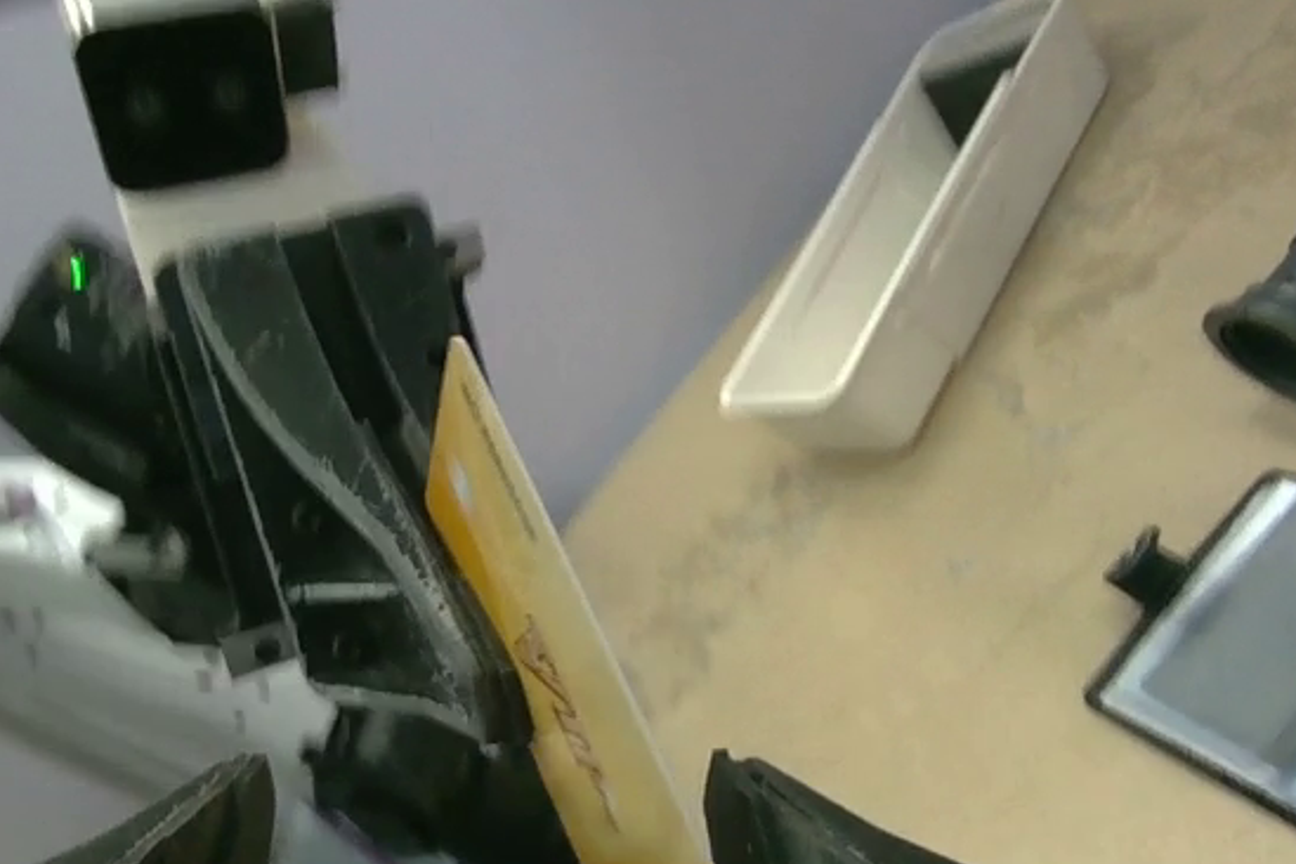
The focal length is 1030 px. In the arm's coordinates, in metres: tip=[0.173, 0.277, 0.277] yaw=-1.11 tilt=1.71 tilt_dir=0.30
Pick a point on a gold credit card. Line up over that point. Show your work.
Gold credit card: pixel (560, 671)
Spot straight below the gripper: (548, 751)
Offset right in the image ≈ 0.012 m
Offset up in the image ≈ 0.002 m
Image right, in the arm's axes = (cos(yaw), sin(yaw)) = (cos(-1.11), sin(-1.11)) = (0.445, -0.896)
Image up, in the arm's axes = (-sin(yaw), cos(yaw)) = (0.896, 0.445)
Move = offset right × image right + offset up × image up = 0.012 × (0.445, -0.896) + 0.002 × (0.896, 0.445) = (0.007, -0.010) m
Target = tip + move = (0.173, 0.277) + (0.007, -0.010) = (0.180, 0.267) m
Length of the move = √(0.007² + (-0.010)²) = 0.012 m
Lined up before the move (within 0.02 m)? 0.012 < 0.02, so yes
